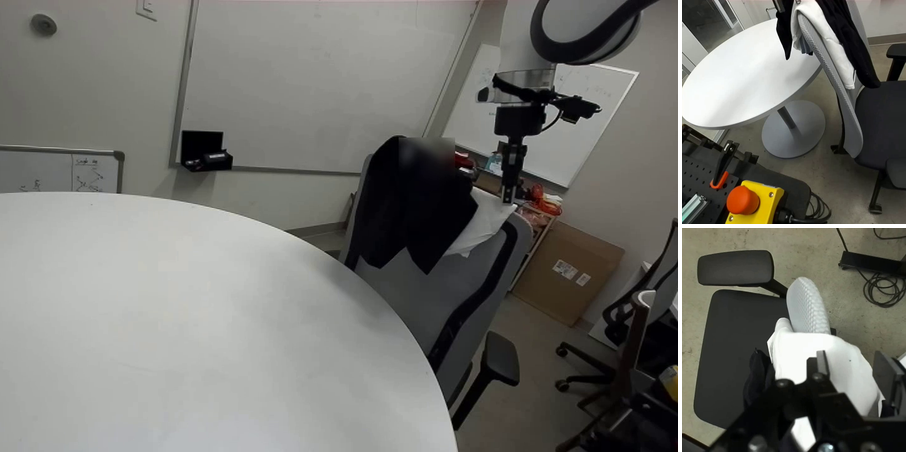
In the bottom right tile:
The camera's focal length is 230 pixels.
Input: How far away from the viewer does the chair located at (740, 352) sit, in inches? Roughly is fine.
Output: 32 in.
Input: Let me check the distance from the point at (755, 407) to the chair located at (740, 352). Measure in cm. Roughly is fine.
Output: 72 cm.
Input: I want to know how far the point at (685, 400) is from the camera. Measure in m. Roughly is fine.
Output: 1.37 m.
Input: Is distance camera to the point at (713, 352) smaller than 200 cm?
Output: Yes.
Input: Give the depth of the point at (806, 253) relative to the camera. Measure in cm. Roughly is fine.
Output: 126 cm.
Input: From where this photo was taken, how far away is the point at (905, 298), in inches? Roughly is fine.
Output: 45 in.
